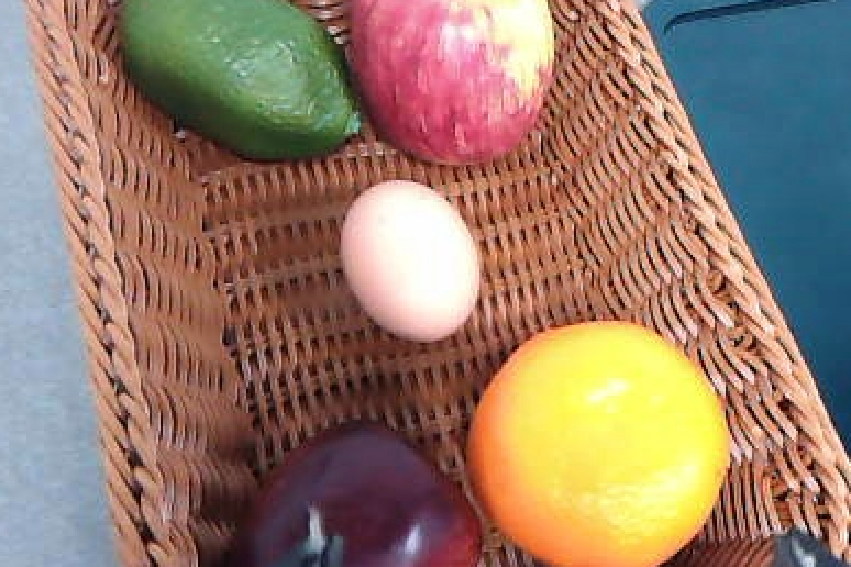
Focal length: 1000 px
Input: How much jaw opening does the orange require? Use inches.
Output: 2.8 inches
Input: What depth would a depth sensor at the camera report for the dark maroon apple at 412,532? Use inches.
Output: 10.3 inches
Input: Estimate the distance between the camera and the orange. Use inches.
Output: 10.9 inches
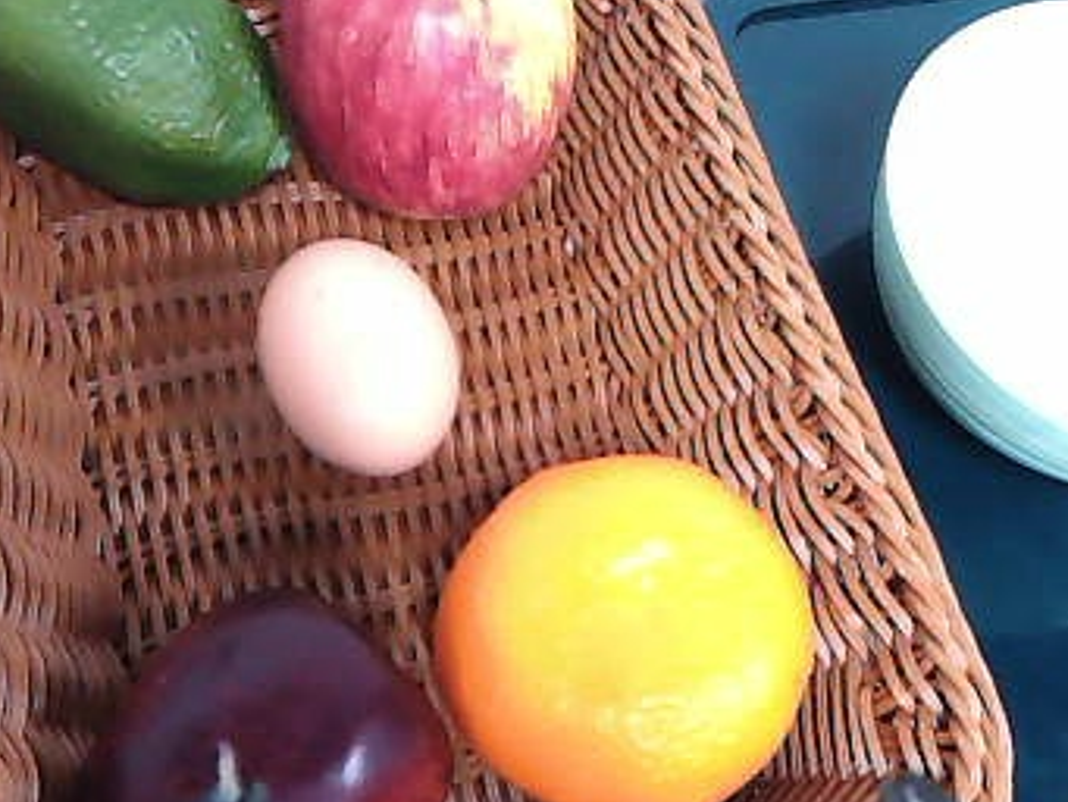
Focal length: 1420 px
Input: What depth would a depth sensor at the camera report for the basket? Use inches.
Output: 12.9 inches
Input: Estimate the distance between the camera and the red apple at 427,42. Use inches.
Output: 12.3 inches
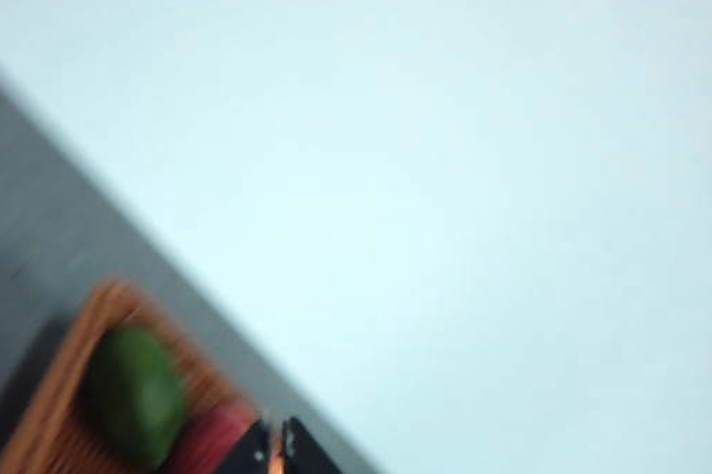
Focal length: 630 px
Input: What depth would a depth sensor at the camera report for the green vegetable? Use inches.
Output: 14.5 inches
